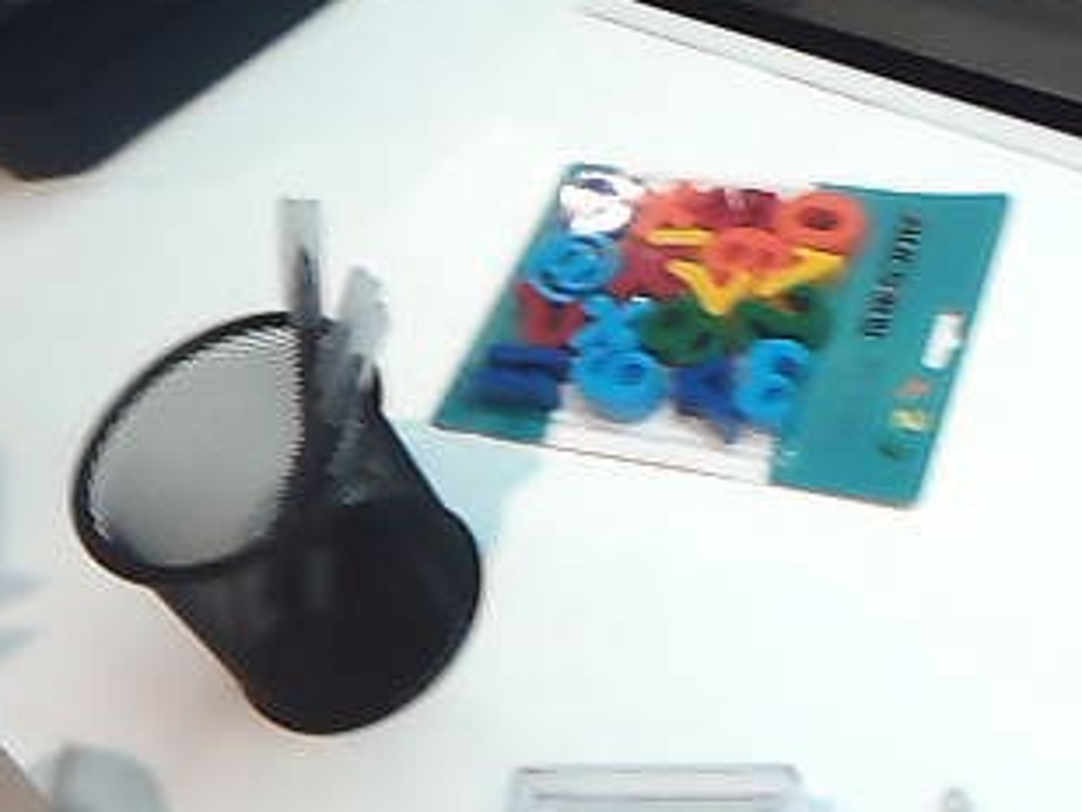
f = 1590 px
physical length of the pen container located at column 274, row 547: 12.7 cm.
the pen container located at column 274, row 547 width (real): 7.7 cm.
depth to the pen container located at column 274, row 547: 41.4 cm.
